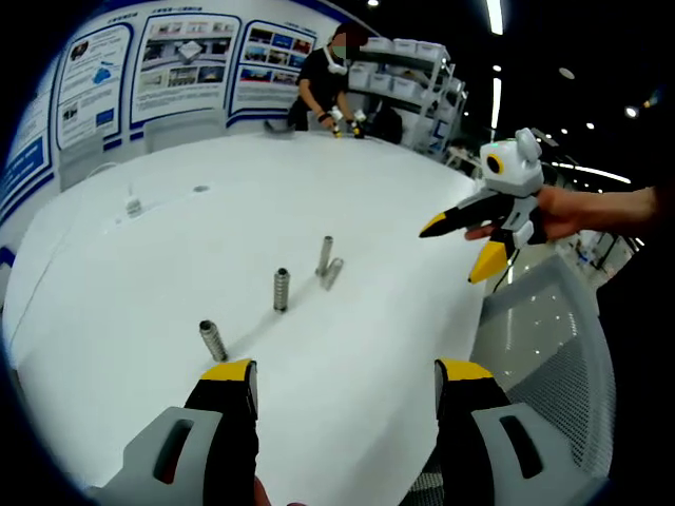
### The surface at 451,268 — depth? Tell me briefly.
15.3 inches or so.

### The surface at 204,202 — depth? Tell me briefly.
15.0 inches or so.

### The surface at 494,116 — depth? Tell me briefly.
149.5 inches or so.

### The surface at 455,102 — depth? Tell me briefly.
96.4 inches or so.

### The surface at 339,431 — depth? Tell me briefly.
6.1 inches or so.

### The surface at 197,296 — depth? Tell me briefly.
8.9 inches or so.

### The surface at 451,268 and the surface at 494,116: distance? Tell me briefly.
Best guess: 241.0 inches.

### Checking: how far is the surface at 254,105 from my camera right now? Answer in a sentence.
I'd say 72.1 inches.

